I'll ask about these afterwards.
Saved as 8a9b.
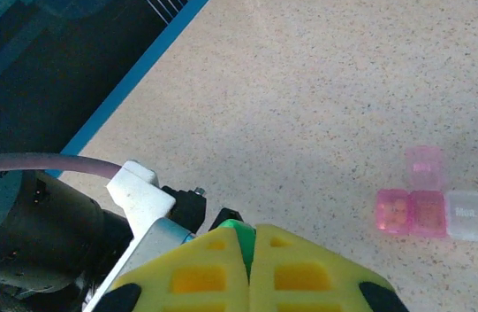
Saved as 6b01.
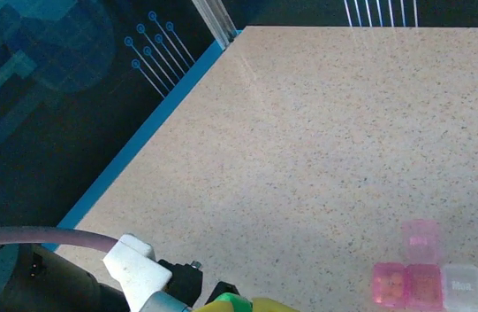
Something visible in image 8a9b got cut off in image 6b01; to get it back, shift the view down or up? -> down
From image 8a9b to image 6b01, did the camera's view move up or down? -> up
